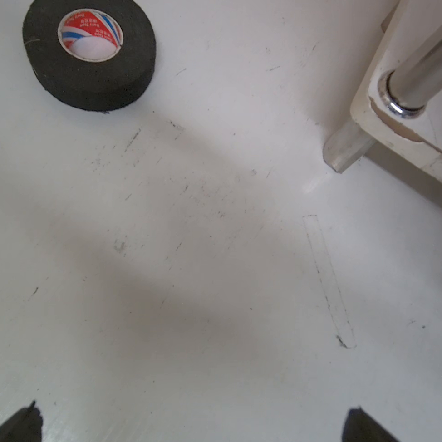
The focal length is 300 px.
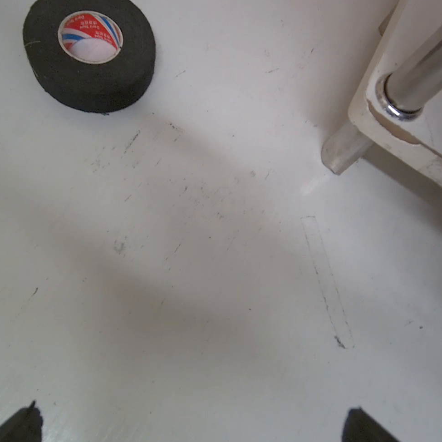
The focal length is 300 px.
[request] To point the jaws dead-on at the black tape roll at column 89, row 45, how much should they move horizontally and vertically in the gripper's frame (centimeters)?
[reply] In its own frame, the gripper should go toward the black tape roll at column 89, row 45 by 7.8 cm left and 11.5 cm up.
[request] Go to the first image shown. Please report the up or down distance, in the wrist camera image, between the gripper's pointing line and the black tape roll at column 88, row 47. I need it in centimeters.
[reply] To bring the jaws onto the black tape roll at column 88, row 47 vertically in the wrist view, the gripper should travel 11.4 cm up.
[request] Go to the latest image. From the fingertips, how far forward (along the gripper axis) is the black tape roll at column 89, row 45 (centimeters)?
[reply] The along-axis distance from the fingertips to the black tape roll at column 89, row 45 works out to 20.9 cm.
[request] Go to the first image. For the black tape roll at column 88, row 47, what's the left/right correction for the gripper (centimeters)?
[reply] To be in line with the black tape roll at column 88, row 47, the fingertips should slide 7.8 cm left.
